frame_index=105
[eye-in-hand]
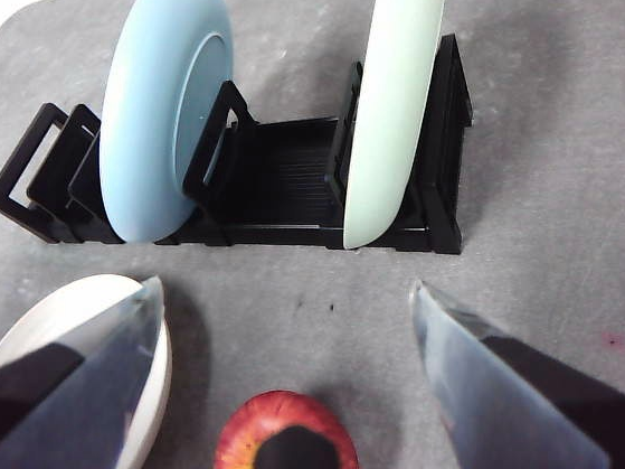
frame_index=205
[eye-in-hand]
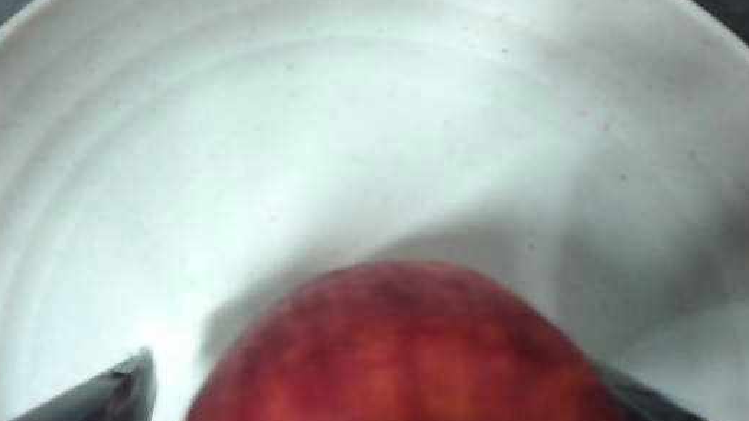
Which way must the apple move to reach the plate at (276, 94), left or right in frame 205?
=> left
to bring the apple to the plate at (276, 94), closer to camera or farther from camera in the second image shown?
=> farther
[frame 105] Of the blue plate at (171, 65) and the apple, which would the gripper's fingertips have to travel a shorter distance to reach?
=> apple
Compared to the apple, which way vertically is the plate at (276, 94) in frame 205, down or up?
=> up
